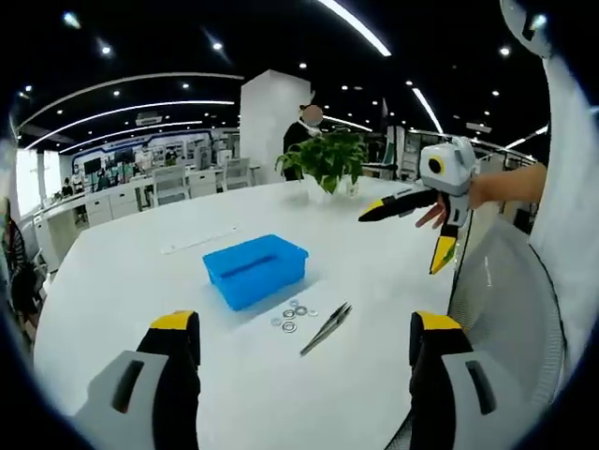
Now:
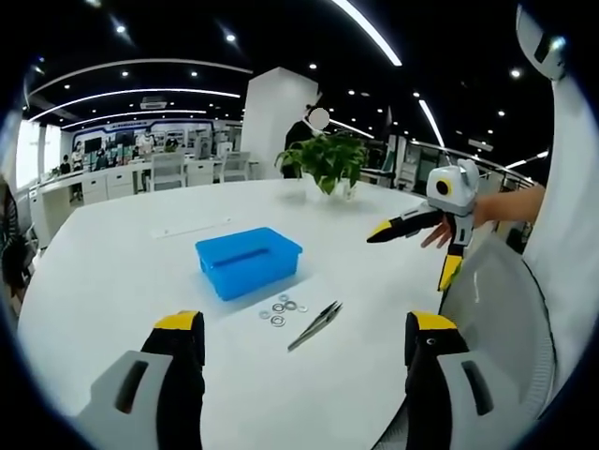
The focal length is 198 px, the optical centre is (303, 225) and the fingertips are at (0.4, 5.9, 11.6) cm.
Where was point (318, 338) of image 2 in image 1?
[329, 341]
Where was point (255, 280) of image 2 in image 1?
[264, 288]
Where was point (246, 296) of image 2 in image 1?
[256, 305]
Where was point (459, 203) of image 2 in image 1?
[453, 183]
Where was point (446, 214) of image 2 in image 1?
[441, 193]
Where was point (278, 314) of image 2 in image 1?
[289, 320]
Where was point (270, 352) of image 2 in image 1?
[281, 358]
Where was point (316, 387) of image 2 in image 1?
[328, 389]
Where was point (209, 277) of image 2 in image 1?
[219, 288]
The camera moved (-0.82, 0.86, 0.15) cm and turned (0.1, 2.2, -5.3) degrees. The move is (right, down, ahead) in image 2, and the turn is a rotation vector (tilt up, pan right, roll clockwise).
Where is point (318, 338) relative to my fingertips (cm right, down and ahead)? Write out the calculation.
In image 1: (329, 341)
Lens distortion: too large to triangulate
Estimated depth ~ 23.0 cm
Right of the camera ~ 2.0 cm
Down from the camera ~ 14.9 cm
Offset = (right, down, depth) - fingertips = (2.0, 14.9, 23.0) - (0.4, 5.9, 11.6) = (1.6, 9.0, 11.4) cm
Is that point where the fingertips would close? no
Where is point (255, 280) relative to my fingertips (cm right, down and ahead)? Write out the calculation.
In image 1: (264, 288)
Lens distortion: small
With the camera's turn undone = (264, 288) rotated by (-0.1, -2.2, 5.3) degrees = (250, 285)
Disparity in x = 250 - 255 = -5 px, too small to triangulate
Estimated depth ~ 30.4 cm
Right of the camera ~ -7.6 cm
Down from the camera ~ 8.9 cm
Offset = (right, down, depth) - fingertips = (-7.6, 8.9, 30.4) - (0.4, 5.9, 11.6) = (-8.0, 3.0, 18.8) cm
Is that point where the fingertips would close? no
